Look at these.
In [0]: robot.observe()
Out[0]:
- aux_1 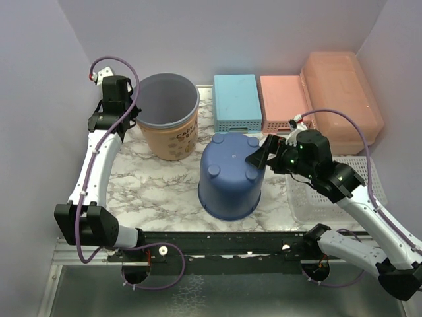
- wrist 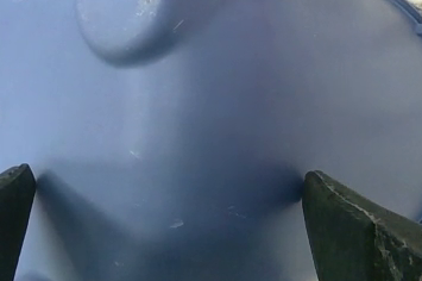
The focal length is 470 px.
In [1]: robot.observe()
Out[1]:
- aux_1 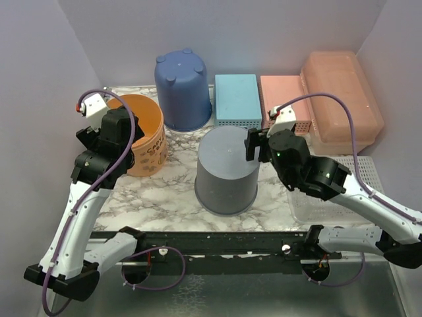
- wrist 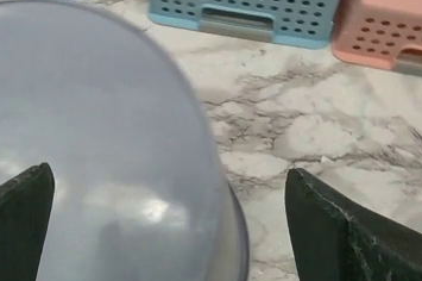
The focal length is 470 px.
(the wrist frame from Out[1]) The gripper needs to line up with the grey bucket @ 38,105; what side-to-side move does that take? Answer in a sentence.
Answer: For the fingers to line up with the grey bucket @ 38,105, the hand should shift 5.9 centimetres to the left.
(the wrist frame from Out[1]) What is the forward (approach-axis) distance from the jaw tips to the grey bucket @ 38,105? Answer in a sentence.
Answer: The forward offset of the grey bucket @ 38,105 from the gripper's fingertips along the gripper's pointing direction is 5.9 centimetres.
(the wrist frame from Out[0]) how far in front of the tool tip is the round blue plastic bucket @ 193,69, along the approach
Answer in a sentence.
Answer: The approach depth from the fingertips to the round blue plastic bucket @ 193,69 is about 1.2 centimetres.
